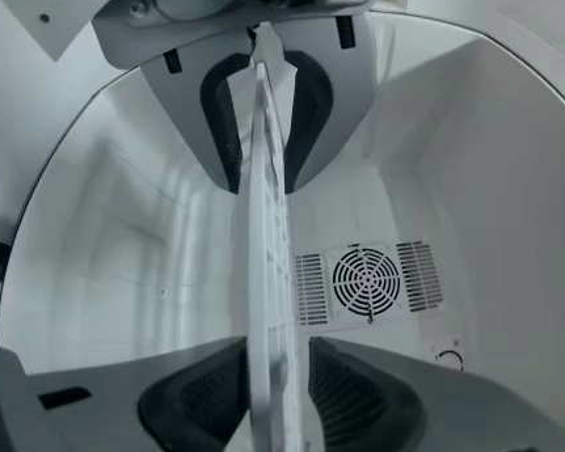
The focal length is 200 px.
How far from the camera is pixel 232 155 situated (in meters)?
0.113

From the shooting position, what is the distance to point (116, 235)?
7.14 inches

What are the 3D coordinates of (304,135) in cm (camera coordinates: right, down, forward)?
(1.2, -4.8, 10.1)

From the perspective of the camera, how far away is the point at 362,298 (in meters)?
0.224

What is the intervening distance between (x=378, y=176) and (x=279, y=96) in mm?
187

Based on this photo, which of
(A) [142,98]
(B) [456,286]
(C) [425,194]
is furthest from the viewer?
(C) [425,194]

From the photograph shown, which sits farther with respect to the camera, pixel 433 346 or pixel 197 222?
pixel 197 222

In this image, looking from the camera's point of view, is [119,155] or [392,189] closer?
[119,155]

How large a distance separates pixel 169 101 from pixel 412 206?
0.304 metres

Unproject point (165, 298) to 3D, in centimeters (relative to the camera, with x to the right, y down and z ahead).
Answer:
(-15.8, 9.5, 23.4)

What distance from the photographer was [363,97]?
74mm

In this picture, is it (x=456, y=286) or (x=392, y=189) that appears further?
(x=392, y=189)

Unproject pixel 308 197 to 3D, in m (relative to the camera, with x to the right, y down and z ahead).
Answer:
(0.039, -0.043, 0.293)

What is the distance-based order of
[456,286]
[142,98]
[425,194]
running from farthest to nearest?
[425,194]
[456,286]
[142,98]

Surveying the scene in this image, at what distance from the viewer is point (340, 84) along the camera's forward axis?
6.9 centimetres

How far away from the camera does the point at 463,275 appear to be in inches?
7.89

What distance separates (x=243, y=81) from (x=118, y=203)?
188mm

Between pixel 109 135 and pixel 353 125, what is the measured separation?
254 millimetres

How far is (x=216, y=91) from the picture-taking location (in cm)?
7.9

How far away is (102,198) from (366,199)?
0.330m

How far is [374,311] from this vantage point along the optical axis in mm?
215

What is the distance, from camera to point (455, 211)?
0.709 ft

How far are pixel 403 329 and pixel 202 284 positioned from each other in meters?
0.274
